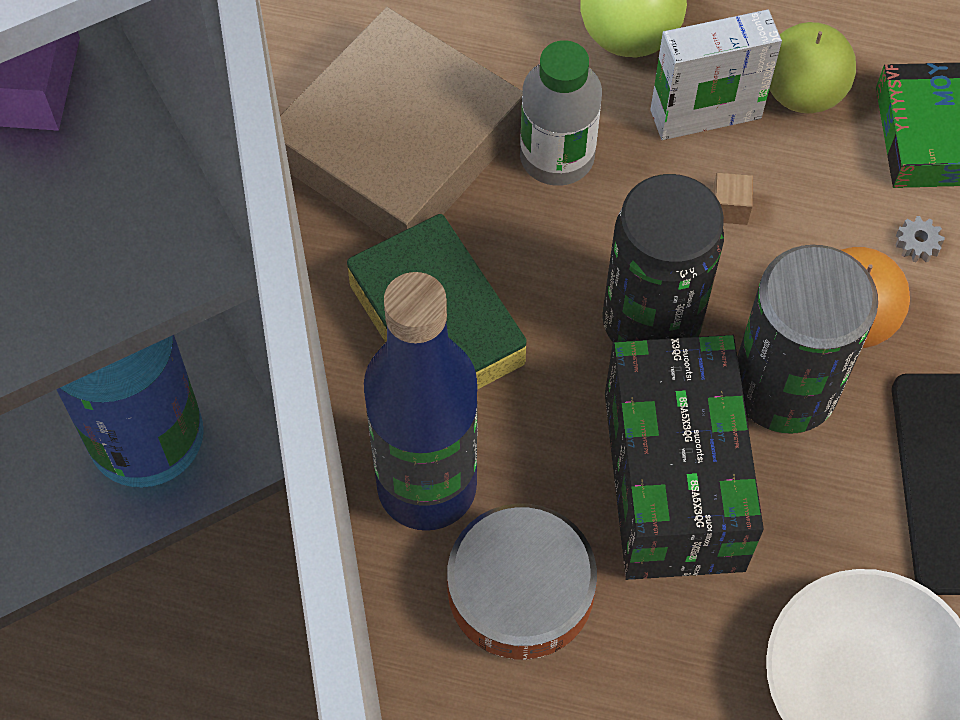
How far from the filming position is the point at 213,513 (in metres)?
1.003

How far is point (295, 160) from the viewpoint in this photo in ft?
3.614

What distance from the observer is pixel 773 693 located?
0.938 metres

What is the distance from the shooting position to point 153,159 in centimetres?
83.7

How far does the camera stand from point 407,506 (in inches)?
38.72

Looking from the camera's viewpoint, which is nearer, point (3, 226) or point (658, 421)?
point (3, 226)

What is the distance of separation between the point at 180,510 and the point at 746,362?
0.343 meters

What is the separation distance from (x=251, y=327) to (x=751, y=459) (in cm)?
28.8

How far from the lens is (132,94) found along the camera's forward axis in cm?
85.5

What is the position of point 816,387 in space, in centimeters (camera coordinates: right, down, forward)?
(19.3, 1.6, 98.0)

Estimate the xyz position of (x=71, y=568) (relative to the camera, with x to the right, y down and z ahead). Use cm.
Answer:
(-23.6, 12.0, 98.6)

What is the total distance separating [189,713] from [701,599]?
0.300m

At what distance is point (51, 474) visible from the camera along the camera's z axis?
1.012 meters

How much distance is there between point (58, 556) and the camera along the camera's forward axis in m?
0.989

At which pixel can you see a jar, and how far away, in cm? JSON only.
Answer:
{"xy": [663, 260], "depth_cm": 95.2}

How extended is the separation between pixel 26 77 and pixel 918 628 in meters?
0.570

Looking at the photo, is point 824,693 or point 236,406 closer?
point 824,693

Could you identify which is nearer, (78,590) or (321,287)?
(78,590)
